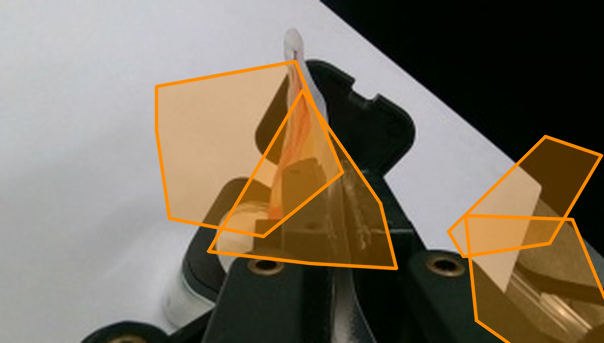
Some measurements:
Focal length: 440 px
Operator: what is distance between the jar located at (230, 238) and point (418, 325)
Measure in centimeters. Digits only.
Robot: 17.4
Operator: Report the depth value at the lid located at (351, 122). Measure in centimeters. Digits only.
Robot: 22.2
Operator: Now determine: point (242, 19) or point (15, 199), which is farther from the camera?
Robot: point (242, 19)
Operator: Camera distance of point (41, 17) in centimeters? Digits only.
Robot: 36.1
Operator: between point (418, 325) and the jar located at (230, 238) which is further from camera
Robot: jar located at (230, 238)
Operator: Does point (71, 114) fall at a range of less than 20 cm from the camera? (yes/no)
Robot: No
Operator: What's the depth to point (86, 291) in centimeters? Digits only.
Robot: 26.4
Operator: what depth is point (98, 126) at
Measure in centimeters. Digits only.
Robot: 32.8
